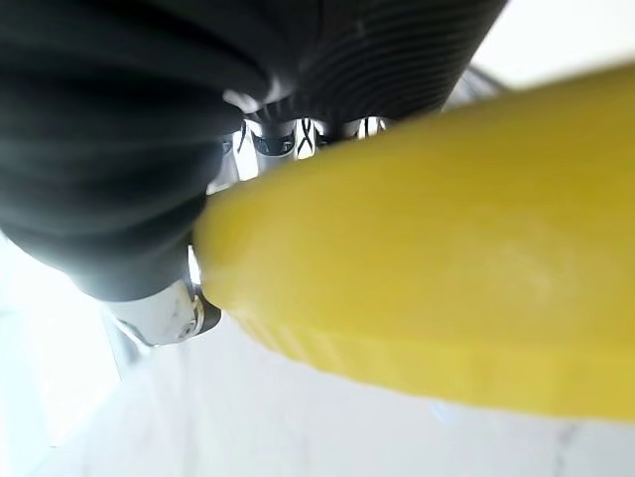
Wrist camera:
Input: Which sits further from the lens, the surface at x=203, y=321 or the surface at x=324, y=18?
Output: Looks like the surface at x=203, y=321.
Input: distance from camera to the surface at x=208, y=139? In mm, please.
Output: Its depth is about 61 millimeters.
Input: What distance separates the surface at x=289, y=314 from the camera? In mm, please.
Output: Roughly 75 millimeters from the viewpoint.
Input: Depth-wise, how much farther is the surface at x=136, y=324 than the surface at x=380, y=229? In mm, please.
Output: 39 millimeters more distance.
Input: How far does the surface at x=289, y=314 sit from the surface at x=288, y=148? In mm, please.
Output: Estimated: 72 millimeters.
Input: Compute the depth of the surface at x=288, y=148 in camera coordinates. In mm, please.
Output: The surface at x=288, y=148 sits about 121 millimeters away.
